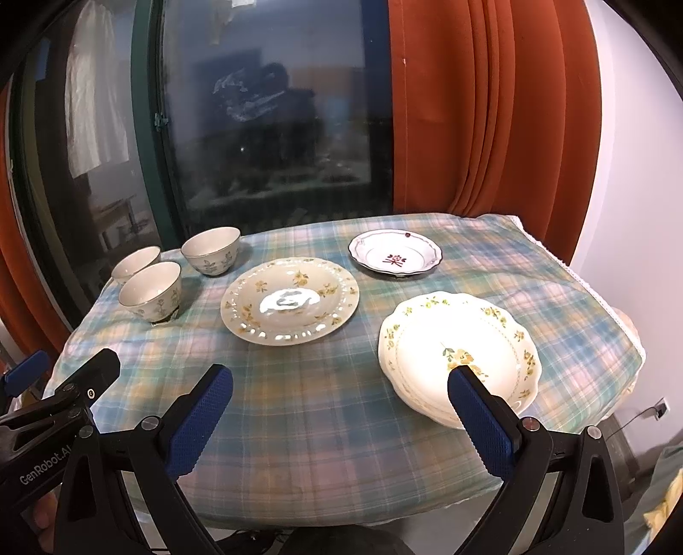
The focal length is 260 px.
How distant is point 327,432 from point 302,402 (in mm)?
47

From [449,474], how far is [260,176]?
812 mm

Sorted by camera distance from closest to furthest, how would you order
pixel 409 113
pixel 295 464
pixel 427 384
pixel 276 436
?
pixel 295 464 → pixel 276 436 → pixel 427 384 → pixel 409 113

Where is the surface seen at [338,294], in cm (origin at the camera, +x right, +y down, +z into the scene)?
(0.0, 0.3, 38.7)

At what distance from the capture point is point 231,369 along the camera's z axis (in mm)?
308

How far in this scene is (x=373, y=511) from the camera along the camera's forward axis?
174 millimetres

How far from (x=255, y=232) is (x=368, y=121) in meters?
0.499

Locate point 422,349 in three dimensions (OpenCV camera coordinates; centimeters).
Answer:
(10.5, 7.2, 31.7)

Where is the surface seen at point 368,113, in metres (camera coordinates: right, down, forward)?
(0.087, -0.527, 0.641)

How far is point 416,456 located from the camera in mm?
215

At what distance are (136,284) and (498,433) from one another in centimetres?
51.7

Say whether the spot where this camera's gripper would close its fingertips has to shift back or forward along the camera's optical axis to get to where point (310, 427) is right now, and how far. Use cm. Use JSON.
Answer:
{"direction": "forward", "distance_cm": 11.9}

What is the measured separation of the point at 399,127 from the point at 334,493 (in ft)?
2.337

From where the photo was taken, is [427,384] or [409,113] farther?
[409,113]

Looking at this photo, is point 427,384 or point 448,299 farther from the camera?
point 448,299

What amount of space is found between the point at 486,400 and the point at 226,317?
335 millimetres

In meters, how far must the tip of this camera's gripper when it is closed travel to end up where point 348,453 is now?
0.154

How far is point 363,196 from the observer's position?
0.805 metres

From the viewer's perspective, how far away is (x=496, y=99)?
1.330ft

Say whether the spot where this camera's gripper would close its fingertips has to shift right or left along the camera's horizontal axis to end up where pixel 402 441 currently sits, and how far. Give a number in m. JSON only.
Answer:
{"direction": "right", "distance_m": 0.063}

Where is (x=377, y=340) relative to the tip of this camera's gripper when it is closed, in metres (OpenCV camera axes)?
(0.050, 0.027, 0.216)

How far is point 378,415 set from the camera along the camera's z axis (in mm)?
258

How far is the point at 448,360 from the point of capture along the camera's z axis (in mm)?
306

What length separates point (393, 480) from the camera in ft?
0.647

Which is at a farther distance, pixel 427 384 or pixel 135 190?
pixel 135 190

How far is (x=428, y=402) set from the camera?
0.826 ft

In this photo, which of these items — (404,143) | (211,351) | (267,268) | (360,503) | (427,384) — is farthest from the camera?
(404,143)
